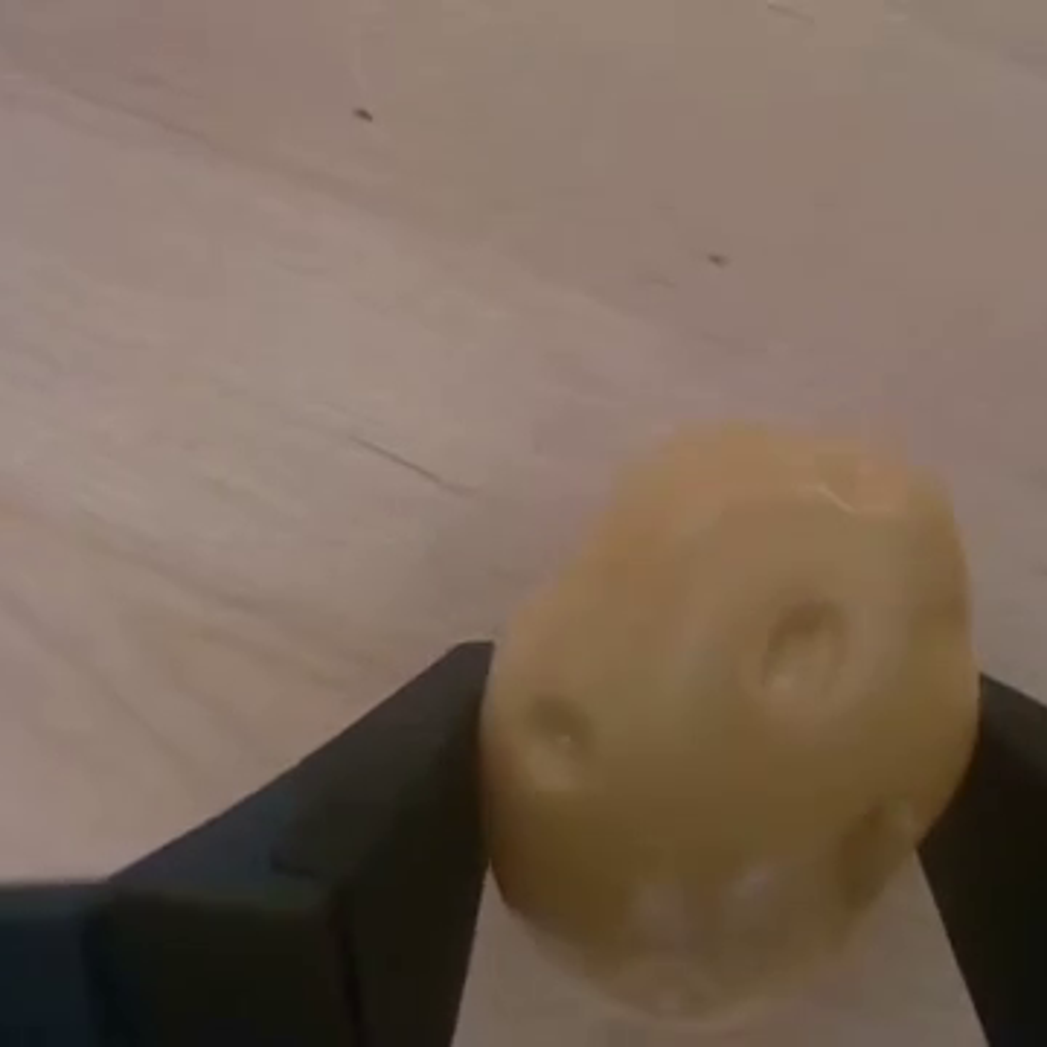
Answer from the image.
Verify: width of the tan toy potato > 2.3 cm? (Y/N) Y
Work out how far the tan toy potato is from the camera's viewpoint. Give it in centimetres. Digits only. 8.5
